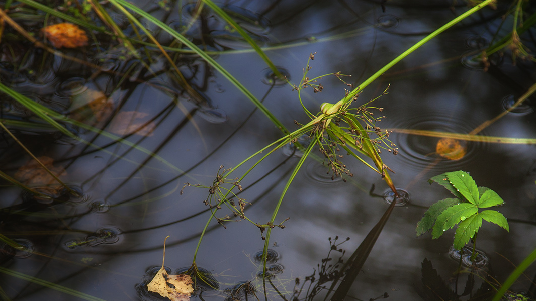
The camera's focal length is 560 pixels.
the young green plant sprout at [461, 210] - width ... 3 inches.
